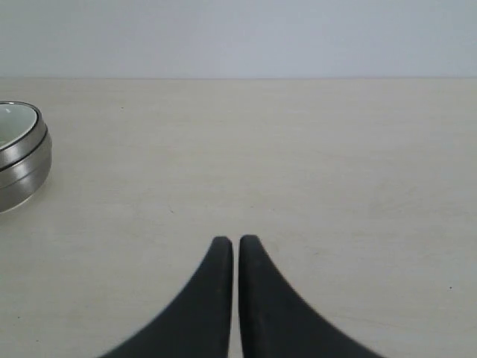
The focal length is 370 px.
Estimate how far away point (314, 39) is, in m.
0.613
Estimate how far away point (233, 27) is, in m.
0.611
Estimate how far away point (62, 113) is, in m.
0.581
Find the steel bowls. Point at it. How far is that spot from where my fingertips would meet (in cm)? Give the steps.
Where the fingertips would meet: pixel (235, 261), depth ~ 12.0 cm
Steel bowls: pixel (21, 165), depth ~ 36.4 cm
Forward = object depth - fingertip depth = 36.4 - 12.0 = 24.4 cm
Right of the fingertips ~ -21.1 cm
Down from the fingertips ~ -3.0 cm
Total distance = sqrt(forward**2 + right**2 + down**2) = sqrt(24.4**2 + (-21.1)**2 + (-3.0)**2) = 32.4 cm
